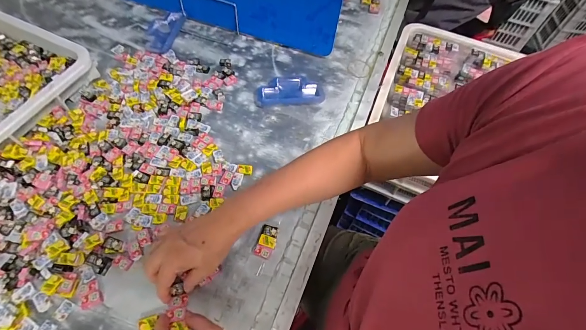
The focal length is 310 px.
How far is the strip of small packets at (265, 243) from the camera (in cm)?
49.4
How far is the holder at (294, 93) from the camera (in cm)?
66.1
